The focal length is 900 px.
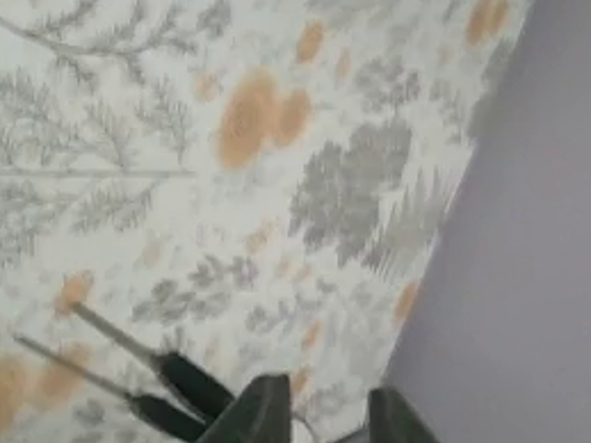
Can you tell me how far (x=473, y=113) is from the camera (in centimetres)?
71.0

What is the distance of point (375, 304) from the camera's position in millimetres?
683

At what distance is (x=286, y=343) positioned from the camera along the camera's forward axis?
1.844 ft

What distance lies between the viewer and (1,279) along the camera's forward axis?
317mm

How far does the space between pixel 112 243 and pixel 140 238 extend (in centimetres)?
1.7

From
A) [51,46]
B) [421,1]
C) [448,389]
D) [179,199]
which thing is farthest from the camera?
[448,389]

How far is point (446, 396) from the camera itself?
2.618ft

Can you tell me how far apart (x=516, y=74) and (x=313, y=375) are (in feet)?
1.07

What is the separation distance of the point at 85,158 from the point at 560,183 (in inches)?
20.37

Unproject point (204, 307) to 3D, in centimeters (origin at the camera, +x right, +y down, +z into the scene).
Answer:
(-4.6, 4.3, 45.3)

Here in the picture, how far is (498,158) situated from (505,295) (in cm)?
11.9

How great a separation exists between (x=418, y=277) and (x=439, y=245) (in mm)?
56

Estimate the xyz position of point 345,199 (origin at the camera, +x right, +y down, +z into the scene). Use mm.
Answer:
(31, -13, 556)

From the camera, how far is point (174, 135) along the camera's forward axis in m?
0.38

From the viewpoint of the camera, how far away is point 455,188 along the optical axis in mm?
742

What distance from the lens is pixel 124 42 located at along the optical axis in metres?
0.33

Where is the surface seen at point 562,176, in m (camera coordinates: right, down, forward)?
(0.226, -0.037, 0.753)

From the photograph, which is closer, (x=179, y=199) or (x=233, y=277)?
(x=179, y=199)

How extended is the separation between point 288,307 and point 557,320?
0.31 metres

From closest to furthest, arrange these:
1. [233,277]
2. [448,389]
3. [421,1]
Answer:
1. [233,277]
2. [421,1]
3. [448,389]

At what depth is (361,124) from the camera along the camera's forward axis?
53.4cm

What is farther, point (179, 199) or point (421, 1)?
point (421, 1)
